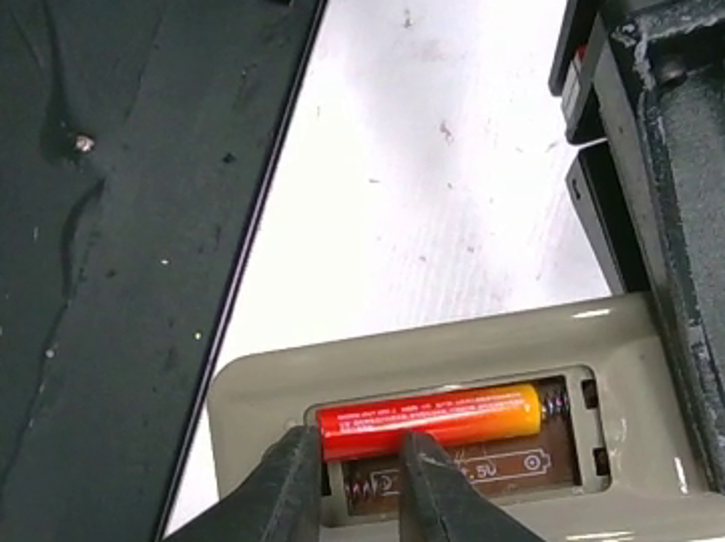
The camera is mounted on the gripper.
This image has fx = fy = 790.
**Question:** Depth estimate for point (x=39, y=464), please. No need to be exact. Spell it out.
**Answer:** thirty-two centimetres

**Question:** Depth difference? point (x=468, y=87) vs. point (x=408, y=350). No need to be exact. Spell it out.
**Answer:** twenty-one centimetres

**Question:** Identify the one closer to the camera: point (x=573, y=153) or point (x=611, y=376).
**Answer:** point (x=611, y=376)

**Question:** Point (x=266, y=518) — depth? No need to be exact. Spell it out.
**Answer:** ten centimetres

**Question:** i need the depth for point (x=366, y=320)
No need to be exact. Spell it out.
**Answer:** thirty-four centimetres

